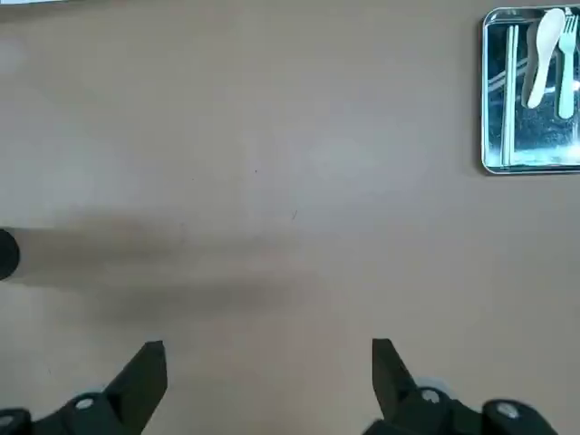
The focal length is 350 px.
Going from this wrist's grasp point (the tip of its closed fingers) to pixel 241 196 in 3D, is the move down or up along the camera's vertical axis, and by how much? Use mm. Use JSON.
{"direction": "up", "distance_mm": 93}

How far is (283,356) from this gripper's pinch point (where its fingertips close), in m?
0.491

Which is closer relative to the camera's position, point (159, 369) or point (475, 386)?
point (159, 369)

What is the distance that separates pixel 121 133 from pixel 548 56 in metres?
0.715

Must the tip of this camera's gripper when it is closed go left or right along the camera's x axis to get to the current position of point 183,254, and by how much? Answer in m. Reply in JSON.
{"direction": "left", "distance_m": 0.177}

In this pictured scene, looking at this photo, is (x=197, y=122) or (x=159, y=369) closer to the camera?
(x=159, y=369)

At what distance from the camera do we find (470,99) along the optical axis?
0.575 meters

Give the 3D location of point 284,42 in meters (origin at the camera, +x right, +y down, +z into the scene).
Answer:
(-0.012, -0.292, 0.576)

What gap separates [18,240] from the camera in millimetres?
608

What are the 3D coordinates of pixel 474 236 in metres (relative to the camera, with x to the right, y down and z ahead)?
(0.309, 0.030, 0.589)

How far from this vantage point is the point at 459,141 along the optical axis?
1.902 ft

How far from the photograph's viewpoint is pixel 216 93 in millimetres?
584

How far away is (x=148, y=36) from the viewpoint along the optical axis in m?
0.580

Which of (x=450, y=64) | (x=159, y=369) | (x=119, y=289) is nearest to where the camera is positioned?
(x=159, y=369)

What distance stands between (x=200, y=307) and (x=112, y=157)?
298 millimetres

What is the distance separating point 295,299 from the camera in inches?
23.75

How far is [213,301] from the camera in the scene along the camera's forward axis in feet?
1.991

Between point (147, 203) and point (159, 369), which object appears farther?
point (147, 203)

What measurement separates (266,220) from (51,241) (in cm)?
37.9

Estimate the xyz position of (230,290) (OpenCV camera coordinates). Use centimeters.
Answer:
(-10.4, 12.3, 60.5)

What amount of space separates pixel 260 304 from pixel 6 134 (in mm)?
523

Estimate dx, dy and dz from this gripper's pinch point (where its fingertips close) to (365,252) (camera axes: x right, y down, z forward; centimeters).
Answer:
(13.5, 0.2, 44.0)

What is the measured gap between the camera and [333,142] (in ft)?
1.919

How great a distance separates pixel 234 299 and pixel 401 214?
1.052 feet

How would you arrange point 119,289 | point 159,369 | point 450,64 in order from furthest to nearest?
1. point 119,289
2. point 450,64
3. point 159,369

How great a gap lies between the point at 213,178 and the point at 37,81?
0.340 meters

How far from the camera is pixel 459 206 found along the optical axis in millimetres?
587
